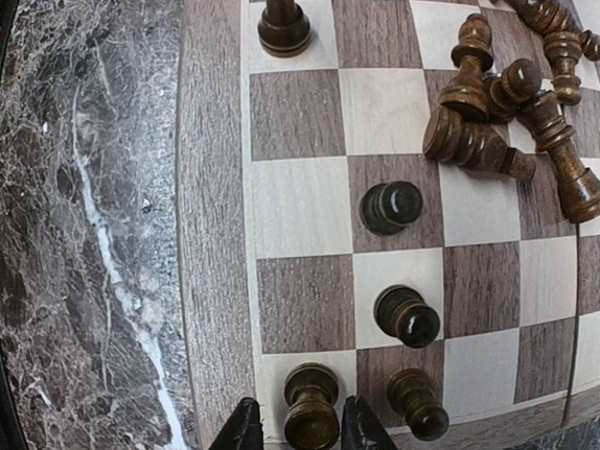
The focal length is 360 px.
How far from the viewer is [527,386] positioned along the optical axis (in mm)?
105

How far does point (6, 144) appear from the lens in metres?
0.138

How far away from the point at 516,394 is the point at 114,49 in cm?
22.3

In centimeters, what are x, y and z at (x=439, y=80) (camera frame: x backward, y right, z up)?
(-11.1, 4.8, 5.0)

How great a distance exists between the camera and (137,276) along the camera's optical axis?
135 millimetres

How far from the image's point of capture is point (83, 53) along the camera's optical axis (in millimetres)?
139

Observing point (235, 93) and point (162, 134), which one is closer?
point (235, 93)

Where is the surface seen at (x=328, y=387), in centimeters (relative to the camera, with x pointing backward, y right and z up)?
(-10.0, 0.9, -4.9)

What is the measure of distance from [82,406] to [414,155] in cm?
17.8

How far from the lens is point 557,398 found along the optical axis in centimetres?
10.5

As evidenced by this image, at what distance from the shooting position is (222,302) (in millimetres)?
109

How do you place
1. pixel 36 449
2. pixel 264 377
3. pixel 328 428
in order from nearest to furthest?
pixel 328 428
pixel 264 377
pixel 36 449

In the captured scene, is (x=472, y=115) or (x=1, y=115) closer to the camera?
(x=472, y=115)

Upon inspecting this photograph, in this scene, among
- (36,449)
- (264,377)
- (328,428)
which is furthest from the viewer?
(36,449)

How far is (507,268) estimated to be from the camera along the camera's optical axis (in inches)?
4.24

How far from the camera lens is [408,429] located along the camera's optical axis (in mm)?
106

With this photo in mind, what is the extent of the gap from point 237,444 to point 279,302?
1.90 inches

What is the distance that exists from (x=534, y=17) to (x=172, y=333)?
19.0 centimetres

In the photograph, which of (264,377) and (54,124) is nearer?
(264,377)

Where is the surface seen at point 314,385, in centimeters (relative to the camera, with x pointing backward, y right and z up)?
(-9.7, 0.4, -4.7)

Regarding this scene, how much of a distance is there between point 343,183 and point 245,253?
3.7 centimetres

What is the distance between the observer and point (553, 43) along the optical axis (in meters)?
0.100

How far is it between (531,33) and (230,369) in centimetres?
17.1
